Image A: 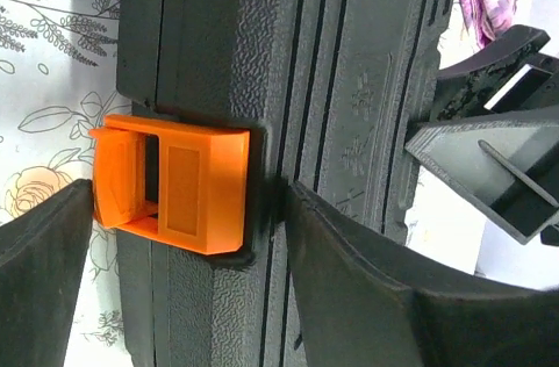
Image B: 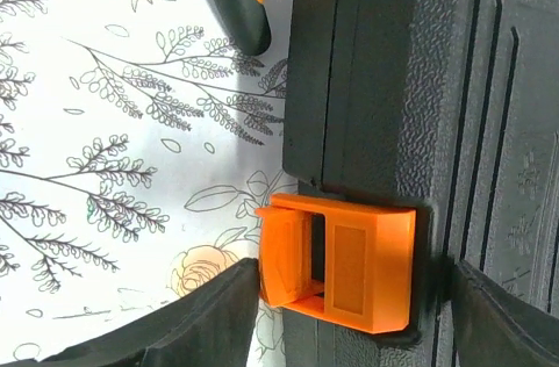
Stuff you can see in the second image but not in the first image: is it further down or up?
up
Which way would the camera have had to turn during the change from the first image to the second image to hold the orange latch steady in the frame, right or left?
right
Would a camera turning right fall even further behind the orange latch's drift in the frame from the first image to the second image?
no
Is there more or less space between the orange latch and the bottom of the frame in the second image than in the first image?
less
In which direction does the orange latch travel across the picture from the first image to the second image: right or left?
right
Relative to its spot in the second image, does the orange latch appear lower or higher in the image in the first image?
higher
